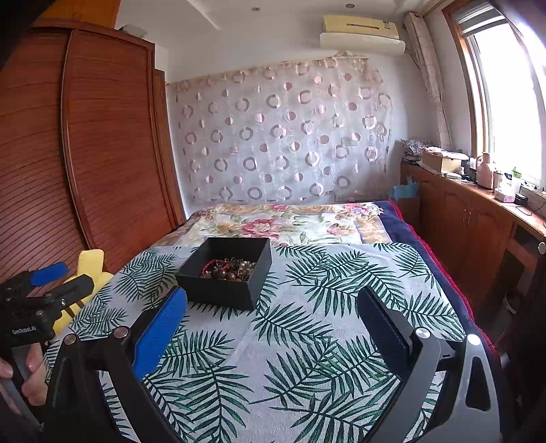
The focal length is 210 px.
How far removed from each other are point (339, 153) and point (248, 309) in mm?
2005

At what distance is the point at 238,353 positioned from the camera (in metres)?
0.229

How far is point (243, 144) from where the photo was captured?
2044mm

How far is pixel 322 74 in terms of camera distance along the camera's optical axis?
5.283 feet

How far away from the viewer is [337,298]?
297mm

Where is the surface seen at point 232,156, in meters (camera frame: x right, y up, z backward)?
(-0.414, 0.777, -2.117)

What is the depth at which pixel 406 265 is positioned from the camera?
1.091 ft

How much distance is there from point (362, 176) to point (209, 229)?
159.6 cm

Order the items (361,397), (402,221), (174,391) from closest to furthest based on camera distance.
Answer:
(361,397), (174,391), (402,221)

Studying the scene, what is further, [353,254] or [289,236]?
[289,236]

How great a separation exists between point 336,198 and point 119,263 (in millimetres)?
2024

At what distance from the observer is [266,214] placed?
144.4 centimetres

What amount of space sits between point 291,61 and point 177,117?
139.1cm

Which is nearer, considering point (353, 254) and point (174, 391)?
point (174, 391)

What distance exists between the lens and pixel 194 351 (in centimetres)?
23.2

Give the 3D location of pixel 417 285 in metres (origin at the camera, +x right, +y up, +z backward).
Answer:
(0.242, -0.091, -0.279)

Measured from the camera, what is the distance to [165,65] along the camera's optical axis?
1698 mm
